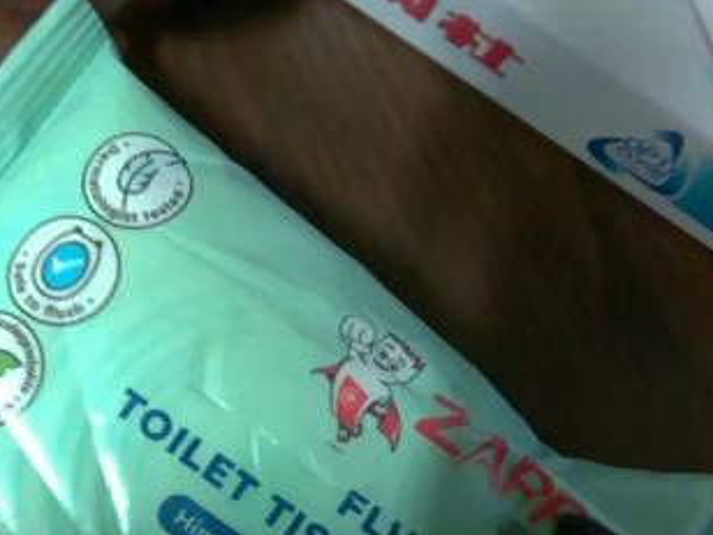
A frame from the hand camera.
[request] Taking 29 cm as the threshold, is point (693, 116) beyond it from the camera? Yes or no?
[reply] No.
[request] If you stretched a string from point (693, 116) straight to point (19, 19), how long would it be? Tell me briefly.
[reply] 11.0 cm or so.
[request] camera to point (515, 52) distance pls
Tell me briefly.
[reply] 13.3 cm.
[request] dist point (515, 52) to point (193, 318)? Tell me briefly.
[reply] The distance is about 7.5 cm.
